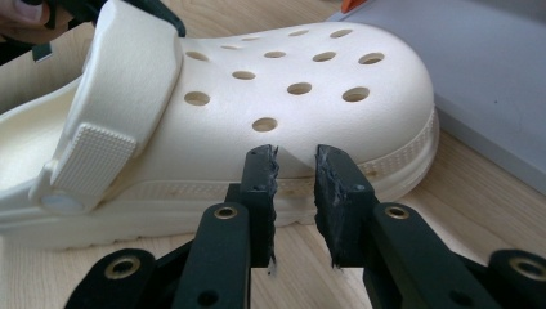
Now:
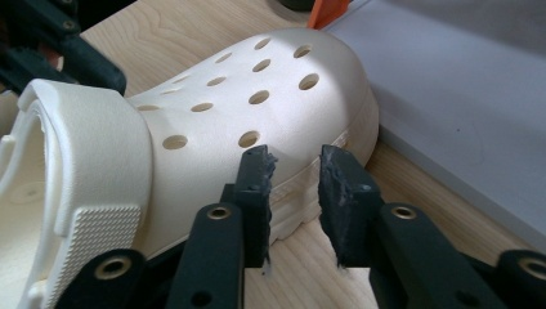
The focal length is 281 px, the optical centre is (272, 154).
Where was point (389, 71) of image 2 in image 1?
[424, 47]
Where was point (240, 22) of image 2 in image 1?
[271, 0]
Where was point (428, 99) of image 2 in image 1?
[464, 73]
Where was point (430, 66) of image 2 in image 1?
[466, 43]
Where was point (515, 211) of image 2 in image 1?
out of view
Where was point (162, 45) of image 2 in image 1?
[194, 20]
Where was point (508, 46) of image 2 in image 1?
out of view
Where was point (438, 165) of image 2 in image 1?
[474, 133]
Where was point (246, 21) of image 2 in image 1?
out of view
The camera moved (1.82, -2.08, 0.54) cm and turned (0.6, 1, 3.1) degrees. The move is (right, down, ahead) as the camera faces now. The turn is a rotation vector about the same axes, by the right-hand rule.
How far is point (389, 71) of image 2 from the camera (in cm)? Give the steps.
Same point in image 1: (424, 47)
Lens distortion: small
Corrected for the turn = (424, 47) rotated by (-0.6, -1, -3.1) degrees = (411, 43)
Shift in y = 43 - 71 = -28 px
Pixels from centre = 43 - 154 = -111 px
Depth = (focal length × move down - pixels from centre × move ahead) / shift = (281 × (-2.08) - (-111) × 0.54) / (-28) = (-584.48 - (-59.94)) / (-28) = -524.54 / (-28) = 18.7 cm
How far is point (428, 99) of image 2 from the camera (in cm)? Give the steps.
Same point in image 1: (464, 73)
Lens distortion: small
Corrected for the turn = (464, 73) rotated by (-0.6, -1, -3.1) degrees = (452, 67)
Shift in y = 67 - 99 = -32 px
Pixels from centre = 67 - 154 = -87 px
Depth = (focal length × move down - pixels from centre × move ahead) / shift = (281 × (-2.08) - (-87) × 0.54) / (-32) = (-584.48 - (-46.98)) / (-32) = -537.5 / (-32) = 16.8 cm
